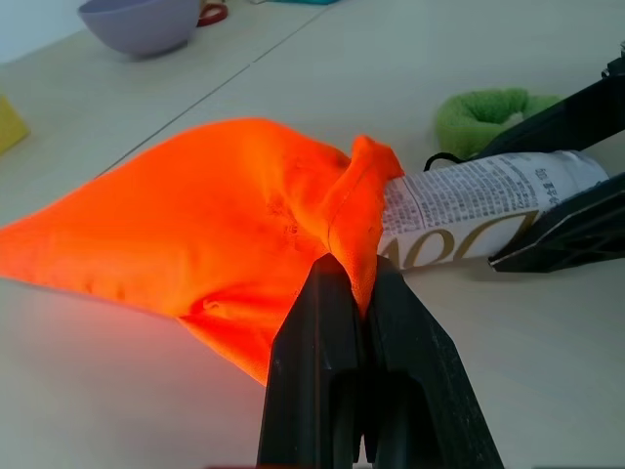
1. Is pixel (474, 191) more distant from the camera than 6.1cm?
yes
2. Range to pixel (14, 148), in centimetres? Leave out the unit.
33.6
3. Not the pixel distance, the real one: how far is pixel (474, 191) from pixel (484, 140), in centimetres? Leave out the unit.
7.5
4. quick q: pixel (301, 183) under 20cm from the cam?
yes
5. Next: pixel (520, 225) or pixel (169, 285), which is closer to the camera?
pixel (520, 225)
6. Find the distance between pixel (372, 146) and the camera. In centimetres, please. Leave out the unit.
14.4
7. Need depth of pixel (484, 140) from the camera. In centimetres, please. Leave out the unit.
19.8
